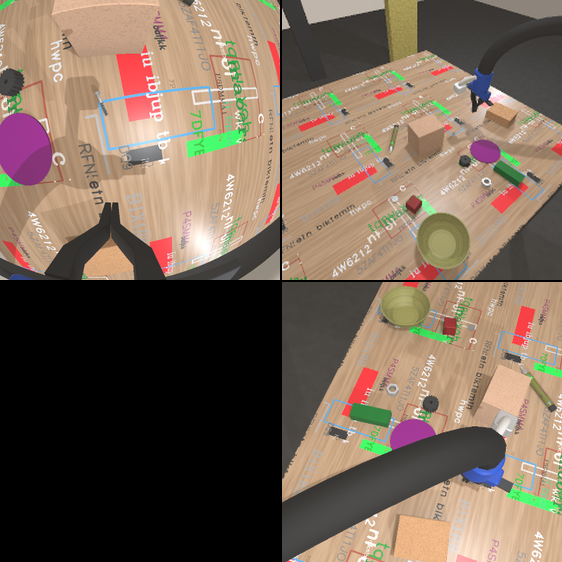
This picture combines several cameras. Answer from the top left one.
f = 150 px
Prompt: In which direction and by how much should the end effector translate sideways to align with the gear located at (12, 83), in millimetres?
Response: 128 millimetres to the left

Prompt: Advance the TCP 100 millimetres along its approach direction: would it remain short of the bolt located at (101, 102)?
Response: No

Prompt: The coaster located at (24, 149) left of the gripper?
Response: Yes

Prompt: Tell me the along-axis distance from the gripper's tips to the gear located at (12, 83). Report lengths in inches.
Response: 1.8 inches

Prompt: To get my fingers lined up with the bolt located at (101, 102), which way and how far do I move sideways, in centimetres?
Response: 1.5 centimetres to the left

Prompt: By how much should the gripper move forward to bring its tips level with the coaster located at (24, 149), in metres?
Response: 0.061 metres

